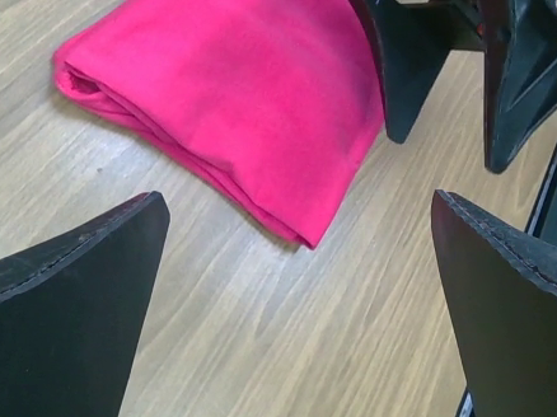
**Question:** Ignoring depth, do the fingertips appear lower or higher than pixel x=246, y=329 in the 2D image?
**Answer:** higher

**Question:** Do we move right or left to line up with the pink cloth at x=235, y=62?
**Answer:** left

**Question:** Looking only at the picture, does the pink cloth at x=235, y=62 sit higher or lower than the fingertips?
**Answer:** higher

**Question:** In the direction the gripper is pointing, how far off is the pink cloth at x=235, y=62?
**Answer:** about 19.0 centimetres

